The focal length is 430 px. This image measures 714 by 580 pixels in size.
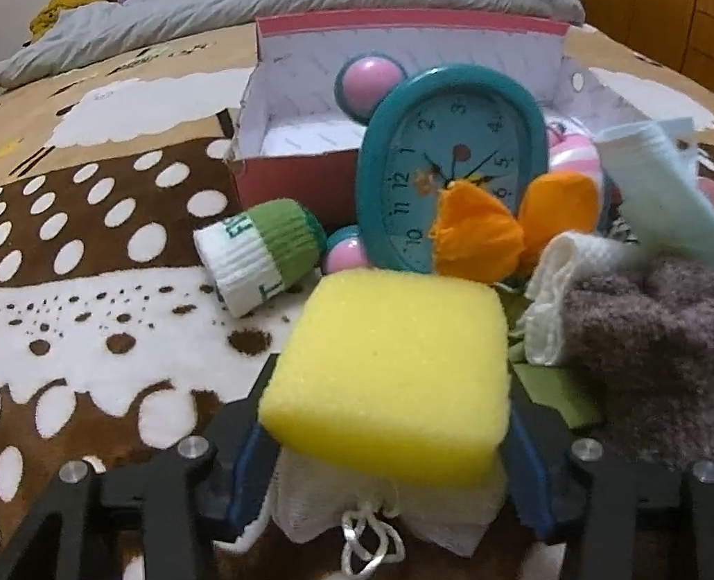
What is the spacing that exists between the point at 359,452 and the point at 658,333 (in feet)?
0.263

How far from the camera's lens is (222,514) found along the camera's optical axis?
0.066m

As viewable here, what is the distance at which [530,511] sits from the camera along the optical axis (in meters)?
0.071

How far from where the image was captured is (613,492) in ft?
0.201

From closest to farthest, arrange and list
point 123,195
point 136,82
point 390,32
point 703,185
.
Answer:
1. point 703,185
2. point 123,195
3. point 390,32
4. point 136,82

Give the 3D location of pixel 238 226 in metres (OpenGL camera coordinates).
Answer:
(-0.052, 0.027, -0.179)

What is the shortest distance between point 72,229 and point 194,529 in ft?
0.879

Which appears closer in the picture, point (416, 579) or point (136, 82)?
point (416, 579)

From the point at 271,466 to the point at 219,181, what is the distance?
0.222m

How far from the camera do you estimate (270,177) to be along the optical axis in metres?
0.211

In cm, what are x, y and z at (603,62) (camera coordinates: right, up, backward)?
(41.7, 38.4, -55.6)

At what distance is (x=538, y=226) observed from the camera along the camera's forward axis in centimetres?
14.0

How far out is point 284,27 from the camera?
28.7 centimetres

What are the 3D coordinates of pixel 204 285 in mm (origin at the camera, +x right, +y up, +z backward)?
(-76, 2, -203)

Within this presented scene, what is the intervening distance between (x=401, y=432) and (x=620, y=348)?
0.068 metres

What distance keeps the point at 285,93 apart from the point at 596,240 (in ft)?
0.957

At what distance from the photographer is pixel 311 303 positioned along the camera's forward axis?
12.1 cm

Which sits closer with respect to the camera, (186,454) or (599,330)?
(186,454)

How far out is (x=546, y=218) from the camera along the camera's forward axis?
0.138 m

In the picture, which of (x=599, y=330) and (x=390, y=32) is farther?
(x=390, y=32)

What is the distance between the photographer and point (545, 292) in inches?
5.47

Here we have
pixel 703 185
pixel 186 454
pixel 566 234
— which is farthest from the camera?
pixel 703 185

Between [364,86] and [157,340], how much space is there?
14.7 cm
